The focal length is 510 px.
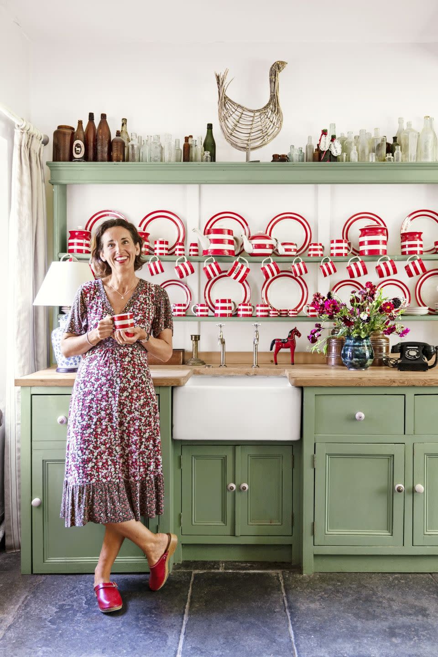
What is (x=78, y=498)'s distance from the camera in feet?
6.77

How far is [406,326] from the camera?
3232mm

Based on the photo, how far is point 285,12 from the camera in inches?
114

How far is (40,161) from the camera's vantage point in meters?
3.05

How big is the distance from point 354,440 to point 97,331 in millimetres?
1314

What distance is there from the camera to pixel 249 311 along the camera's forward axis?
311cm

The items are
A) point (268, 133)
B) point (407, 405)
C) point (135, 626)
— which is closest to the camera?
point (135, 626)

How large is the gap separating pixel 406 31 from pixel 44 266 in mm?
2606

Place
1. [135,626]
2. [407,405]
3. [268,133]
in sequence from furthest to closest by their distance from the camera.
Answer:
[268,133], [407,405], [135,626]

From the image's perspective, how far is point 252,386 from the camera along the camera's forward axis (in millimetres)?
2541

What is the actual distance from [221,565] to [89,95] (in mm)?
2875

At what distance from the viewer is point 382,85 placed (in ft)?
10.6

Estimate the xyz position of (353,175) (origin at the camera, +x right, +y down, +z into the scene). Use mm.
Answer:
(808, -920, 3066)

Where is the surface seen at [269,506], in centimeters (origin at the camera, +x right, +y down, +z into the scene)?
(26, 90, 257)

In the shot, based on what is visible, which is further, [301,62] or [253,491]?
[301,62]

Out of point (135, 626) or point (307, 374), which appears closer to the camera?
point (135, 626)

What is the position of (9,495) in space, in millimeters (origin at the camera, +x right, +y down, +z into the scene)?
(-1159, 924, 2826)

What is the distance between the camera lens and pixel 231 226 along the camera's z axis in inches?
127

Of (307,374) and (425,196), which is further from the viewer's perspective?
(425,196)

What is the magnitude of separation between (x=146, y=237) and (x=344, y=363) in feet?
4.57

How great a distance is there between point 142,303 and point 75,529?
115 cm

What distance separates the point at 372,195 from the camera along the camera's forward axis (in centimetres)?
323

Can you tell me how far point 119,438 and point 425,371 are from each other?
5.43 feet
